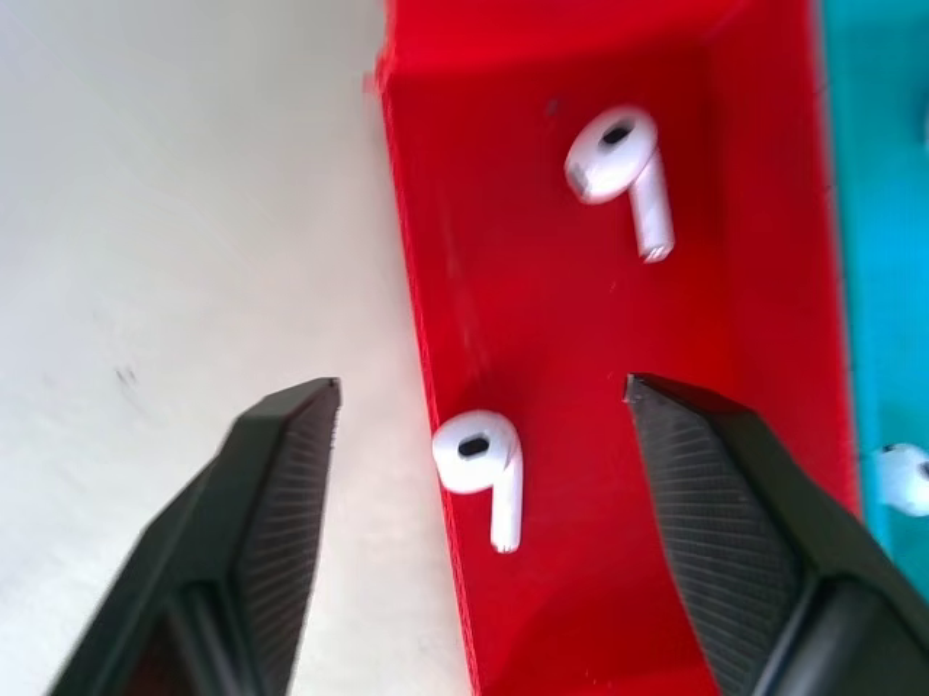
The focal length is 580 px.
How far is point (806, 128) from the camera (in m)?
0.110
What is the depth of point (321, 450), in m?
0.091
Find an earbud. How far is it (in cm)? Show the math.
Pixel: (614, 158)
Endpoints: (578, 194), (664, 180)
Apparent span = √((664 - 578)² + (194 - 180)²) = 87 px
Real span ≈ 1.9 cm
Distance from the camera = focal length · real span / apparent span = 580 · 1.9 / 87 = 12.7 cm
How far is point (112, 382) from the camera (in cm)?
13.4
